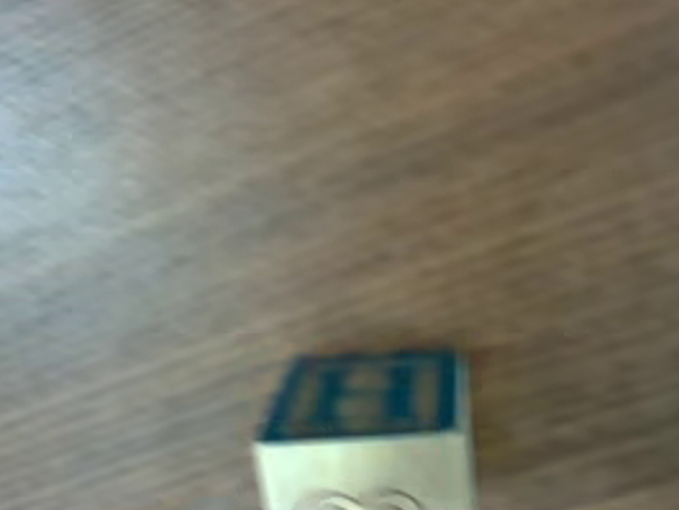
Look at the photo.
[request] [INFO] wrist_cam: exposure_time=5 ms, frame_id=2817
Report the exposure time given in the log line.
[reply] The logged exposure time is 5 ms.
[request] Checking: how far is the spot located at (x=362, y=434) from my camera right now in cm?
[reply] Close to 11.6 cm.
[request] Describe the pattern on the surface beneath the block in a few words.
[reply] Streaky brown wood grain
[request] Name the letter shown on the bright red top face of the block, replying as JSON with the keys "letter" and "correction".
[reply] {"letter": "H", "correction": "The top face of the block is blue, not bright red."}
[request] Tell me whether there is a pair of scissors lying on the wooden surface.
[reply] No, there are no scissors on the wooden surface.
